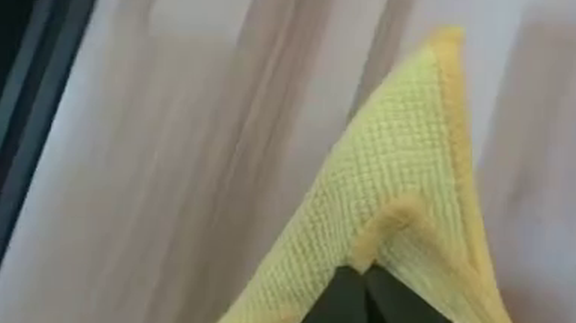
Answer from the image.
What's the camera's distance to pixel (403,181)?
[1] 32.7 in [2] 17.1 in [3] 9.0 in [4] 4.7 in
4
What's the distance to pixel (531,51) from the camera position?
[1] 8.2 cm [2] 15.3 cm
2
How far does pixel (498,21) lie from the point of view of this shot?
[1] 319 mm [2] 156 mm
2
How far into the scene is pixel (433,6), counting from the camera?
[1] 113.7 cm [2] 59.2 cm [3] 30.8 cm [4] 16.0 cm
4
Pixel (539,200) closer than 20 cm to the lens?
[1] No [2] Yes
2
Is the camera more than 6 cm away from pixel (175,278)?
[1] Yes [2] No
1
